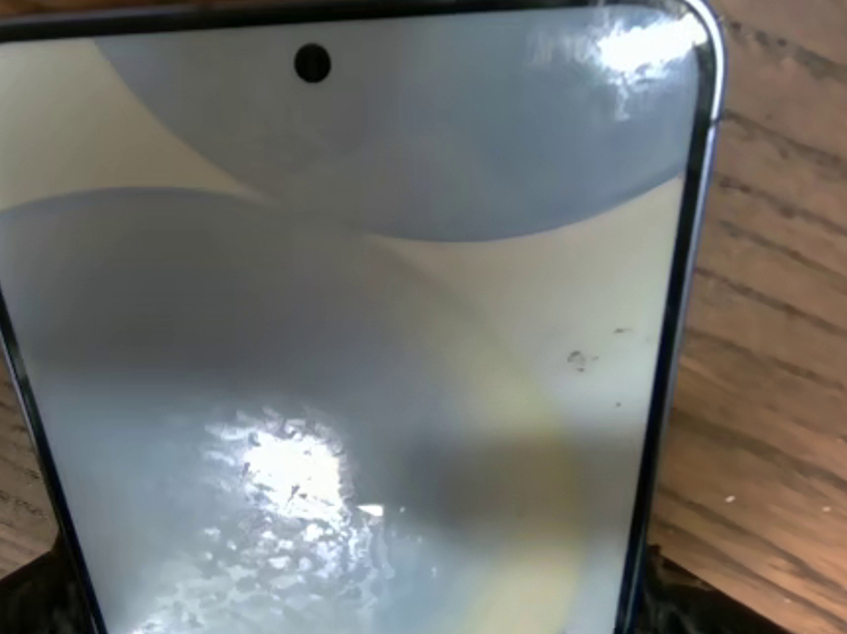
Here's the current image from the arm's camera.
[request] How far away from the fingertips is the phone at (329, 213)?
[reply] About 5.6 cm.
